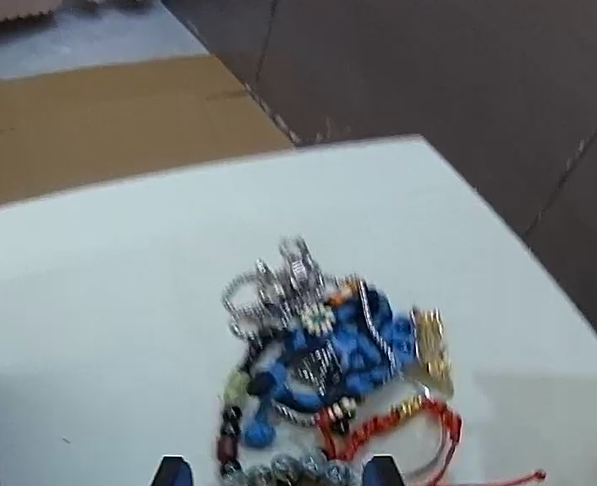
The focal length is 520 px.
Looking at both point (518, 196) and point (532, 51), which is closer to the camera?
point (532, 51)

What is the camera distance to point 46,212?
231 millimetres

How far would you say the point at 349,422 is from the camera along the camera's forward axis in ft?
0.63

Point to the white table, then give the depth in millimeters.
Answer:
(84, 305), 201 millimeters

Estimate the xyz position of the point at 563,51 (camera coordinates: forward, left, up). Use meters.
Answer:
(0.571, -0.332, 0.255)

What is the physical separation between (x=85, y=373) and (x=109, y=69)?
1.20 meters

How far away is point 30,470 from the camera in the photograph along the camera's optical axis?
0.484 ft

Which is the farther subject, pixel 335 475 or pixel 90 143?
pixel 90 143

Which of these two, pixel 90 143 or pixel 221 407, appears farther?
pixel 90 143

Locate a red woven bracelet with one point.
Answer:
(385,425)

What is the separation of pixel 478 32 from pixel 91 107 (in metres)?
0.80

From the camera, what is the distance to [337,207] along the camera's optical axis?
0.28 m

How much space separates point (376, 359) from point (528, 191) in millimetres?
557

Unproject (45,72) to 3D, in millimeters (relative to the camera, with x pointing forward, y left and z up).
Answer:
(1137, 610, 446)

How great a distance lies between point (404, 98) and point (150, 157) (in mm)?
484

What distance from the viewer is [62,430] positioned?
0.529ft

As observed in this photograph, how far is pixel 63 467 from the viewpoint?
0.15 meters

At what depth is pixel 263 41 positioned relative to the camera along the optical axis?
113.2cm

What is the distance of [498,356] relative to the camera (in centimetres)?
23.6
